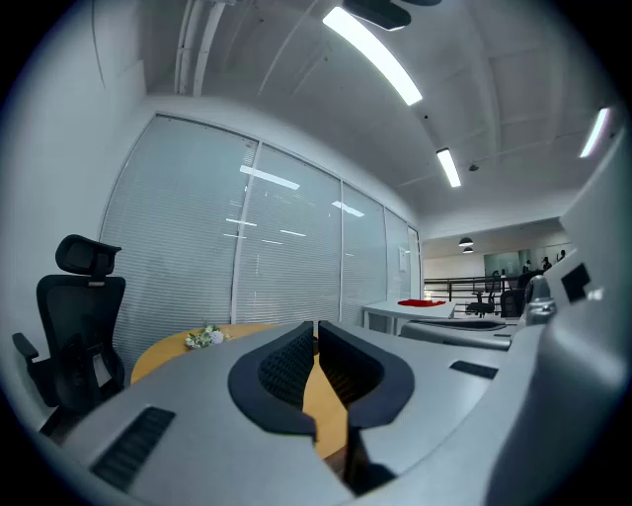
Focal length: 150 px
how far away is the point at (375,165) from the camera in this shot About 255.0 centimeters from the camera.
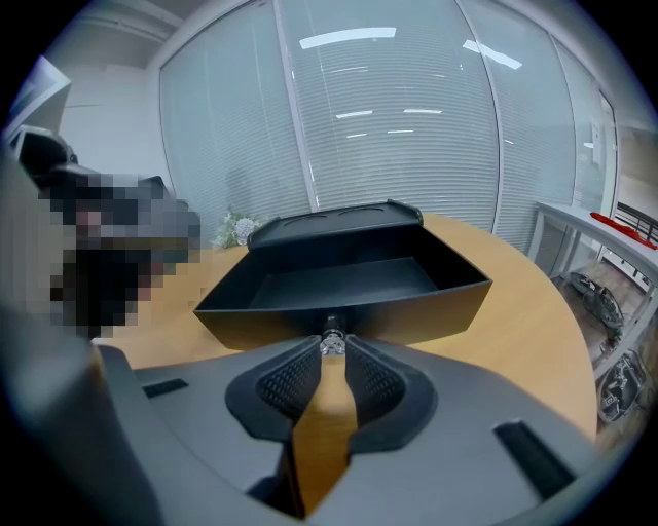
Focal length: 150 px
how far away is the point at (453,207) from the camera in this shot About 66.7 centimeters from the camera.
